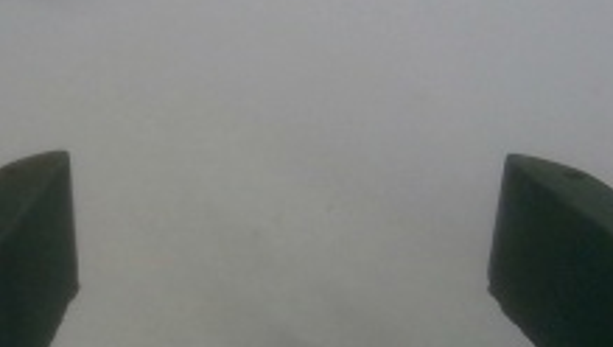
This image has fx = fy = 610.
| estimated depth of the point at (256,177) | 19.4 cm |
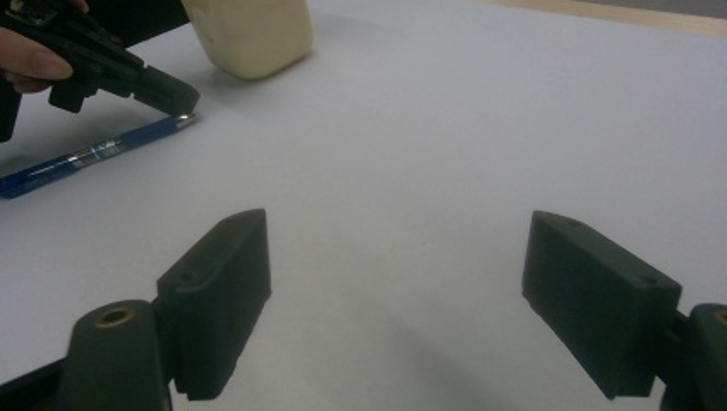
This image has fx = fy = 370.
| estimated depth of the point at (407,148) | 23.7 cm |
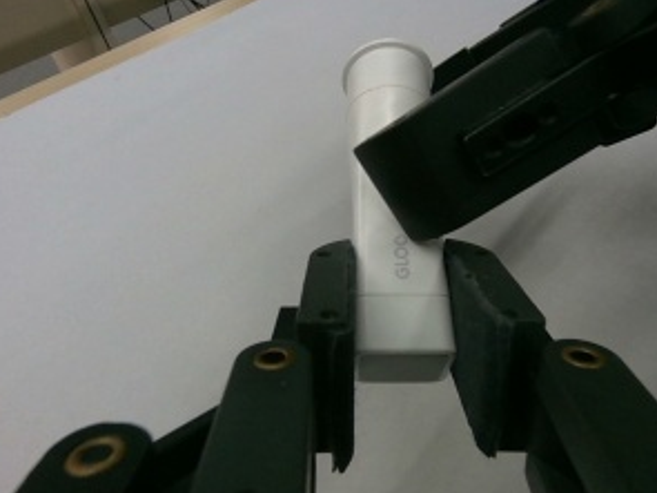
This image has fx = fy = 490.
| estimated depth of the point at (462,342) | 8.1 cm |
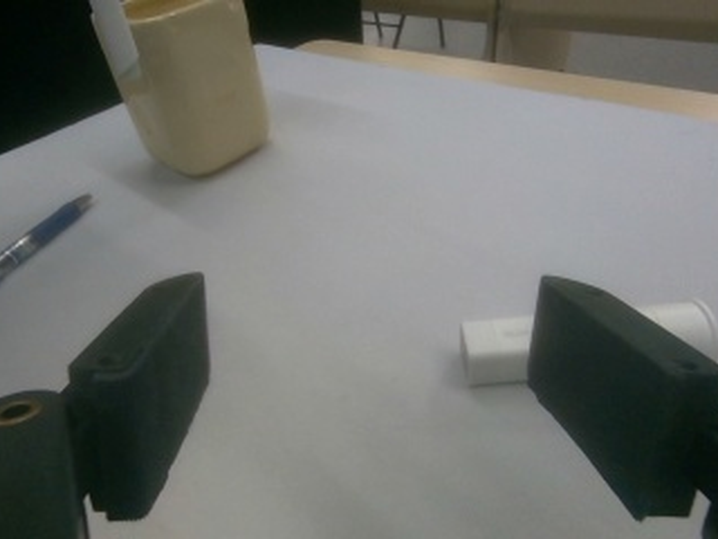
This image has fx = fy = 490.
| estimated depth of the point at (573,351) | 8.9 cm |
